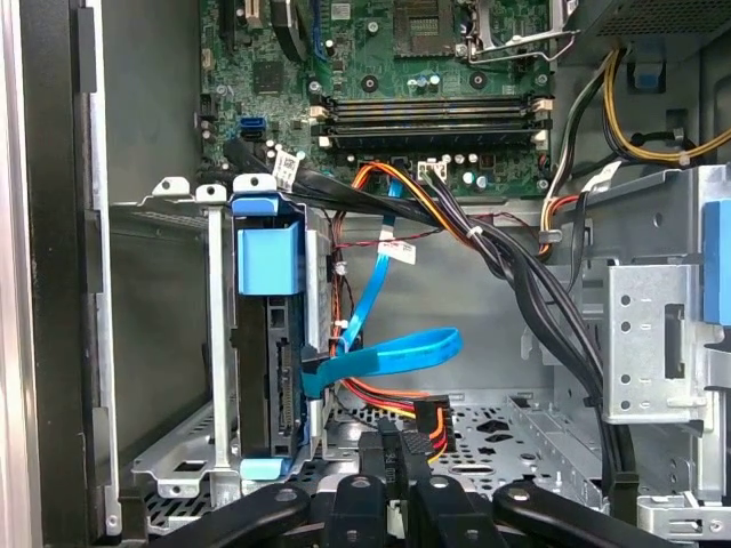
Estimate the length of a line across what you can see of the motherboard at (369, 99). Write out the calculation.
True size ≈ 23.4 cm
Edge pixels: (201, 99), (548, 99)
Size in the image = 548 - 201 = 347 px
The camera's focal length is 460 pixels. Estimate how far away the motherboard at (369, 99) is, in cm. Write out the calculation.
Distance = focal length · true size / size in the image = 460 · 23.4 / 347 = 31.0 cm
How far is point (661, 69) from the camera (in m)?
0.315
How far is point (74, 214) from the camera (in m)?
0.166
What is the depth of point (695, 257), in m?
0.172
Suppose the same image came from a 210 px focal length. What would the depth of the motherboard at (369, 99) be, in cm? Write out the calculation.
Distance = focal length · true size / size in the image = 210 · 23.4 / 347 = 14.2 cm
